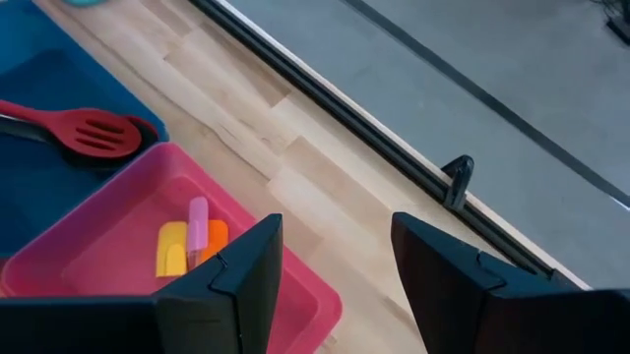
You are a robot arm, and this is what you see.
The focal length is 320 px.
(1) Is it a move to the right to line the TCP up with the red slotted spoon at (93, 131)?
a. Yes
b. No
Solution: b. No
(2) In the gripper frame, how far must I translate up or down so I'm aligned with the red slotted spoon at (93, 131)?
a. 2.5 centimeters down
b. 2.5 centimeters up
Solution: a. 2.5 centimeters down
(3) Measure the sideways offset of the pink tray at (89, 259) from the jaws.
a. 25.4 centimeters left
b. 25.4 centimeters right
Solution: a. 25.4 centimeters left
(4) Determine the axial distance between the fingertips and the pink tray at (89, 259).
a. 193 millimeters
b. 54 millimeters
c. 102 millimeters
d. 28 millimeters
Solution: a. 193 millimeters
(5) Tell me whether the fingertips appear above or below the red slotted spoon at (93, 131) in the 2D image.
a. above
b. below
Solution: b. below
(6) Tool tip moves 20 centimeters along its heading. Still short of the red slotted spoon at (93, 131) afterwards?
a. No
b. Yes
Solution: b. Yes
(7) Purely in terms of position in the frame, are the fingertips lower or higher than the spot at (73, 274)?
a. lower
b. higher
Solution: b. higher
